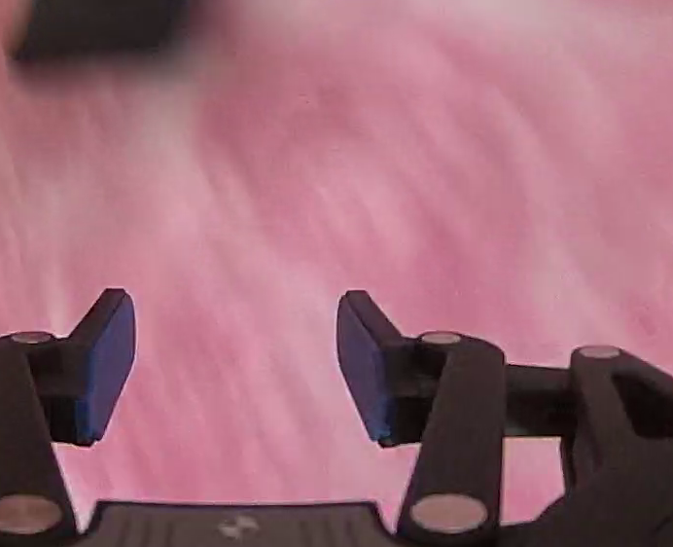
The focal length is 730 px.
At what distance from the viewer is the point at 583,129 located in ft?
0.627

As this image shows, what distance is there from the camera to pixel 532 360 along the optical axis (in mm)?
196

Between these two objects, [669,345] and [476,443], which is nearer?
[476,443]

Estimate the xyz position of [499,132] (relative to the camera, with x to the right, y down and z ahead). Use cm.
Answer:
(4.7, -3.9, 20.2)

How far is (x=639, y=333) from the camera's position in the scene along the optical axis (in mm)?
183

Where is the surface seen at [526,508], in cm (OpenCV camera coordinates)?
(5.4, 6.7, 19.3)

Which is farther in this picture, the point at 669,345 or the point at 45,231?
the point at 45,231

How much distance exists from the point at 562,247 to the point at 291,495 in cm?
11.4

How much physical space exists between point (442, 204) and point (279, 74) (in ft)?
0.242

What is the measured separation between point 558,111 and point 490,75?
0.024 meters

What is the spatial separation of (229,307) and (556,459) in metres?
0.119

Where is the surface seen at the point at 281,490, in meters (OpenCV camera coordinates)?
(-0.016, 0.071, 0.230)

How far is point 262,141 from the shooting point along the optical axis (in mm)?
240

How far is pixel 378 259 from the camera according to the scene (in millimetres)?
219

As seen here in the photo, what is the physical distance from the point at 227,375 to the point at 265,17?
124 mm

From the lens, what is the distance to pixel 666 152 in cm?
18.0

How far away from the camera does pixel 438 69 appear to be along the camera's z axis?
8.30 inches

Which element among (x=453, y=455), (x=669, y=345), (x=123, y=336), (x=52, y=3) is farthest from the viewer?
(x=52, y=3)

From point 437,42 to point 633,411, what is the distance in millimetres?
147

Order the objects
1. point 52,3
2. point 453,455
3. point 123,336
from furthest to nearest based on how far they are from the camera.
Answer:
point 52,3
point 123,336
point 453,455

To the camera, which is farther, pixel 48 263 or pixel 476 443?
pixel 48 263

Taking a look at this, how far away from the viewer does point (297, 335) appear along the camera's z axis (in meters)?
0.232

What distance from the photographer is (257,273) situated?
0.239 meters
